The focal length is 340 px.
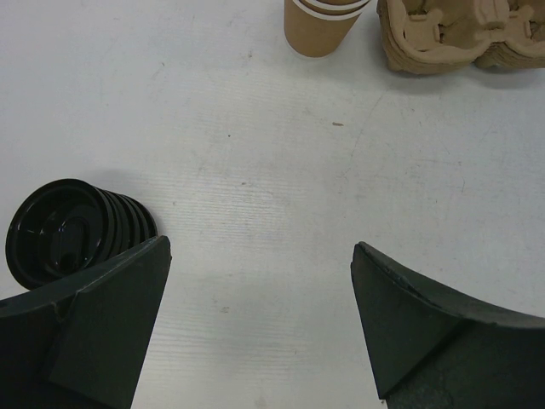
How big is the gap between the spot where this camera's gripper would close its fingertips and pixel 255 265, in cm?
20.0

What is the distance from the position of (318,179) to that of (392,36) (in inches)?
6.20

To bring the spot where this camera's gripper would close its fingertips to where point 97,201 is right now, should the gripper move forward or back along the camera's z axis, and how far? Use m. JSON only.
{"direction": "forward", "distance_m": 0.110}

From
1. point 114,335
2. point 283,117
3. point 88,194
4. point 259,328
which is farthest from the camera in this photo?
point 283,117

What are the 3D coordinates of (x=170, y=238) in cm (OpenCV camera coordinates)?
(-10.2, 3.0, 34.2)

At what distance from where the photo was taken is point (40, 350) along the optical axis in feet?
0.223

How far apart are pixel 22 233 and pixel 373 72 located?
1.249 ft

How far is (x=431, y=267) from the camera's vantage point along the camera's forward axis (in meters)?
0.359

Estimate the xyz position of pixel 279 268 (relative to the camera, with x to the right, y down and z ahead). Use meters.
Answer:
(0.009, 0.062, 0.347)

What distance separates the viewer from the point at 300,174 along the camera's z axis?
1.183ft

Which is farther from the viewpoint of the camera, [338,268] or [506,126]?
[506,126]

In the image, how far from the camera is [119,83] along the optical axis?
0.357 metres

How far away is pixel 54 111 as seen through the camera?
13.70 inches

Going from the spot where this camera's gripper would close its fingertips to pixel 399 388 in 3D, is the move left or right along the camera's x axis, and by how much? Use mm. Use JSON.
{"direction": "right", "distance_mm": 41}

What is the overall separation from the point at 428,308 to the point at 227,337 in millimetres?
290

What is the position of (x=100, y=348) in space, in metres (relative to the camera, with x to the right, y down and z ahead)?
(-0.047, 0.038, 0.091)

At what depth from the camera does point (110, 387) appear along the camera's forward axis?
97 mm

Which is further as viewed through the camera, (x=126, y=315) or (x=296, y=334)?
(x=296, y=334)

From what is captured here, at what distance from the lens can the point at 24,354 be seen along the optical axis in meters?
0.064

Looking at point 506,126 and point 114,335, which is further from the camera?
point 506,126

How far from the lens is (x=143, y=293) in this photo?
0.393 feet

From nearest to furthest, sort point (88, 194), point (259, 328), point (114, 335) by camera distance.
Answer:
point (114, 335) < point (88, 194) < point (259, 328)

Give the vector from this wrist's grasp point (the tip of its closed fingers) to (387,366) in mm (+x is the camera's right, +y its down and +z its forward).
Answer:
(41, 32, -47)

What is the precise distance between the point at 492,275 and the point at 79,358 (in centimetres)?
40.7

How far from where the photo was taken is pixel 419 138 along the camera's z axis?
0.376 meters

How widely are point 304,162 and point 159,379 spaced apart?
263mm

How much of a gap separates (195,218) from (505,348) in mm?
317
